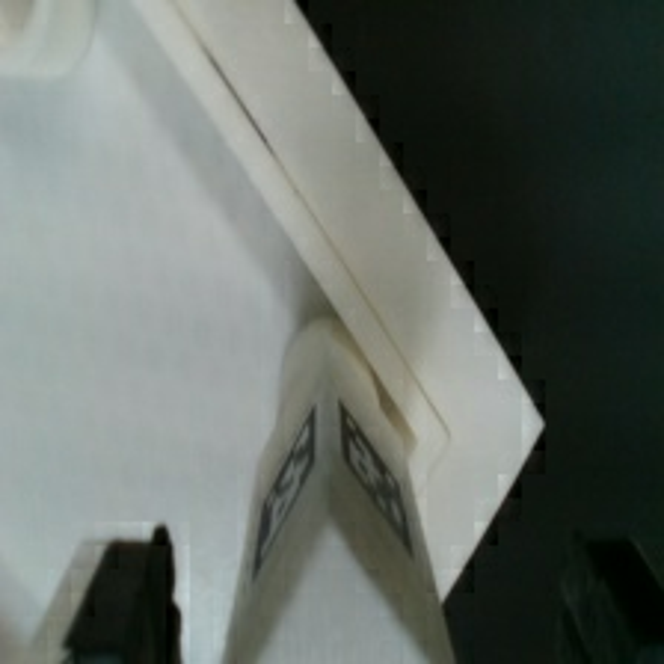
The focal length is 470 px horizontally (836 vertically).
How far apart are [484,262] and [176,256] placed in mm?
102

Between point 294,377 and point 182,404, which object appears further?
point 182,404

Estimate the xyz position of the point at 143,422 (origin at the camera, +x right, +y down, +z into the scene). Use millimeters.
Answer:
(-65, 18, 158)

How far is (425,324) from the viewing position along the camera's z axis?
5.19 inches

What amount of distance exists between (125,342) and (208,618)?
6.3 centimetres

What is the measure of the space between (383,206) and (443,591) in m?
0.069

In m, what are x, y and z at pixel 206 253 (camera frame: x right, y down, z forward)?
(-0.042, -0.013, 0.151)

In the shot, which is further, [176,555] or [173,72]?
[176,555]

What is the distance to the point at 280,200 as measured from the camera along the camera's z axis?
0.125 metres

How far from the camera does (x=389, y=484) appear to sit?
0.104 metres

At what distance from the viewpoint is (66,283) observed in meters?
0.150

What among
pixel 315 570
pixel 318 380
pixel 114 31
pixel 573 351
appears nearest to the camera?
pixel 315 570

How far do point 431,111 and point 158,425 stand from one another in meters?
0.108

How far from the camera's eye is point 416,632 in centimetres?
7.5

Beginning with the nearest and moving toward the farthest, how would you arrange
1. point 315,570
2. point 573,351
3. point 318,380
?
point 315,570, point 318,380, point 573,351

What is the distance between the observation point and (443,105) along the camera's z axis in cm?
15.1

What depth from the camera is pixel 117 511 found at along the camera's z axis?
0.533 feet

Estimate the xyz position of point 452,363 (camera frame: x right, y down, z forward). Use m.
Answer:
(0.033, 0.006, 0.134)

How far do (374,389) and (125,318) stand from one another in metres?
0.082

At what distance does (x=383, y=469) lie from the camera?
10.6 cm

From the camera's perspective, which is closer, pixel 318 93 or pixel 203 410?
pixel 318 93

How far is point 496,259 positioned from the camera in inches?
6.27
